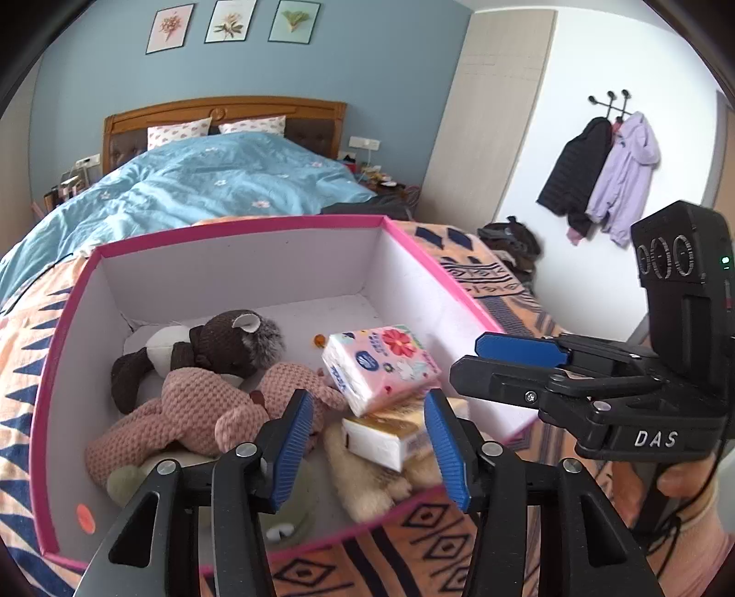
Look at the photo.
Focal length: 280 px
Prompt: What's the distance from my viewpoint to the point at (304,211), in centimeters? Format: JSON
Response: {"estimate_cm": 68.7}

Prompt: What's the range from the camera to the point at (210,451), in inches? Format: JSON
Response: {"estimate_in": 5.1}

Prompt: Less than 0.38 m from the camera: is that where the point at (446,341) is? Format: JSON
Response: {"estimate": true}

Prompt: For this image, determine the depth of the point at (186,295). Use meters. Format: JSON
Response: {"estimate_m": 0.229}

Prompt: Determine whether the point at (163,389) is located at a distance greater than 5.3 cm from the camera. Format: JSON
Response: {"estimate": true}

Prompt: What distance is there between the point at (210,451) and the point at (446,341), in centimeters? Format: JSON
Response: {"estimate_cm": 19.2}

